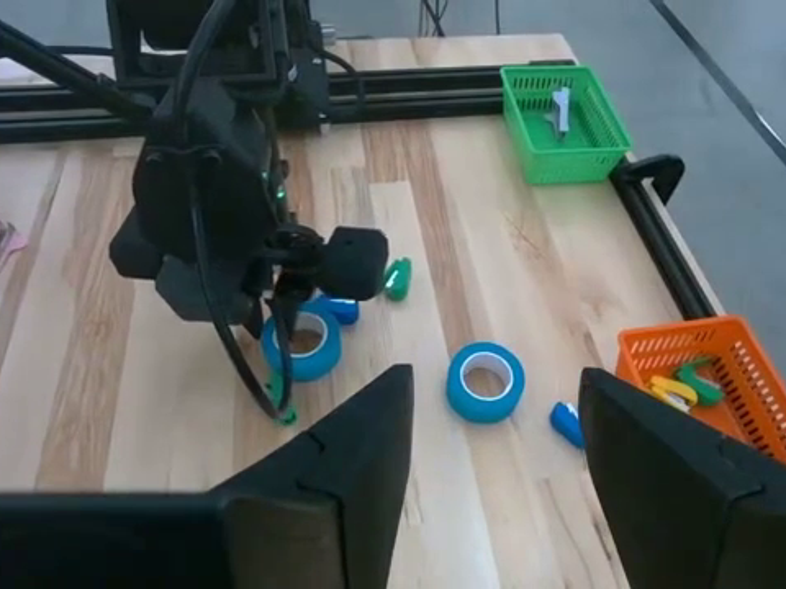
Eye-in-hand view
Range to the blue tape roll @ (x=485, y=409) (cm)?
40.8 cm
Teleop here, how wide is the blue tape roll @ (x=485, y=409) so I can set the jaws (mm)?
60 mm
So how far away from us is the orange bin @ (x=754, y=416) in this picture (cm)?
42.1 cm
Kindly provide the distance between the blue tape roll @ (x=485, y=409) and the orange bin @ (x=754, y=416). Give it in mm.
216 mm
